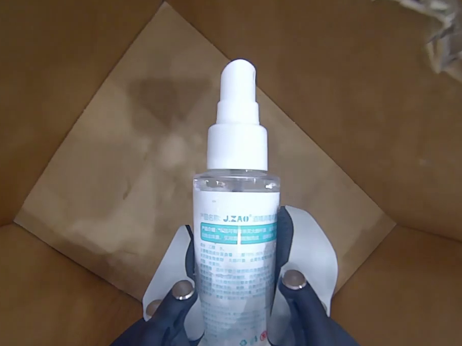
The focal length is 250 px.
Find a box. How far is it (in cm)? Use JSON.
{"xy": [406, 115], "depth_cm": 11.9}
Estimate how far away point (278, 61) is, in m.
0.15
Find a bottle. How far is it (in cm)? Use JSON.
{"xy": [235, 196], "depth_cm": 9.5}
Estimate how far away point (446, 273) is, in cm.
18.3
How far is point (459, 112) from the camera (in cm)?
9.6
